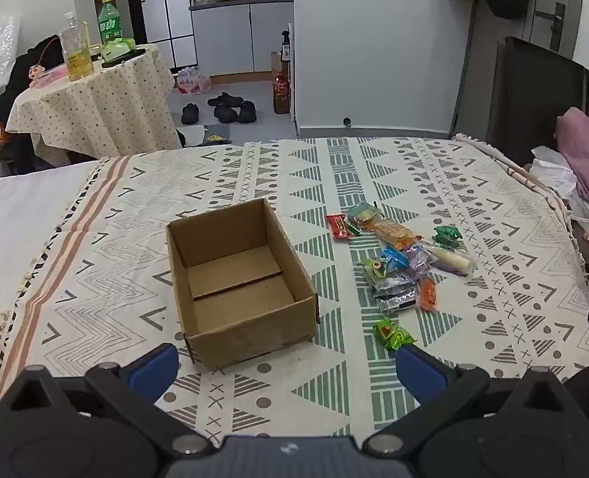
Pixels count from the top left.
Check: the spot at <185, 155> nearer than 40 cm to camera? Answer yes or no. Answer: no
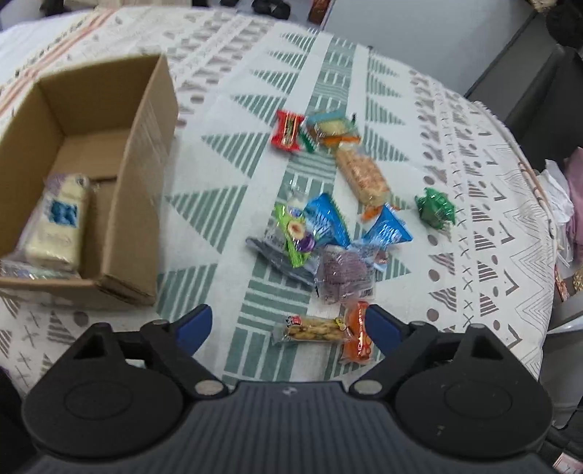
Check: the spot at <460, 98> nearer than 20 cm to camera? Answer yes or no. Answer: no
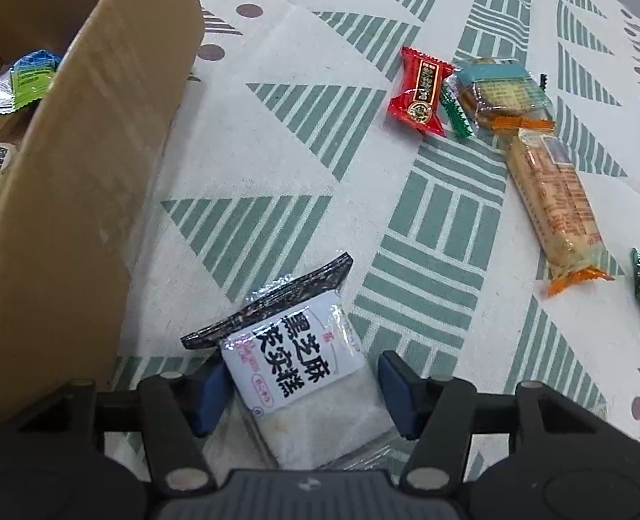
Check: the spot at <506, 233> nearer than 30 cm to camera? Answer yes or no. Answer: yes
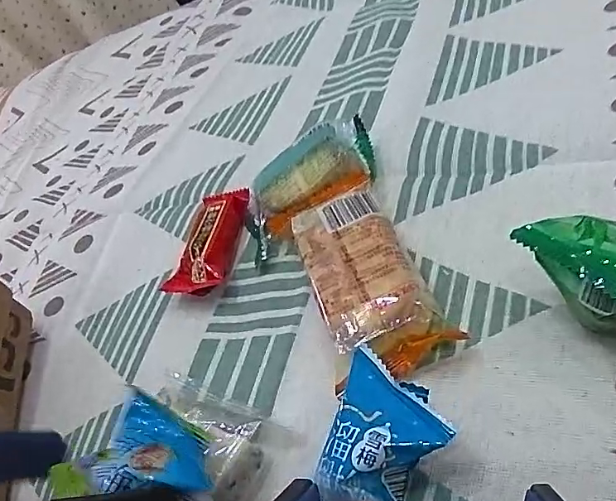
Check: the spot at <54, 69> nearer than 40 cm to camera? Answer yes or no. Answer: no
